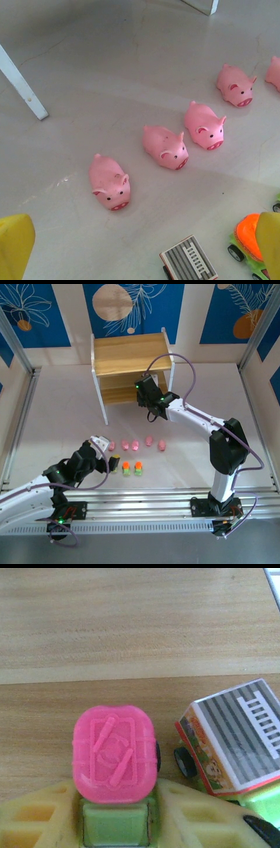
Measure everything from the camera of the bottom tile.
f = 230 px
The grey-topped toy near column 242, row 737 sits 5.1 cm from the gripper's fingertips.
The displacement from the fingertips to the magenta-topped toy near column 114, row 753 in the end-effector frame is 0.2 cm to the left, 3.0 cm up and 1.5 cm back.
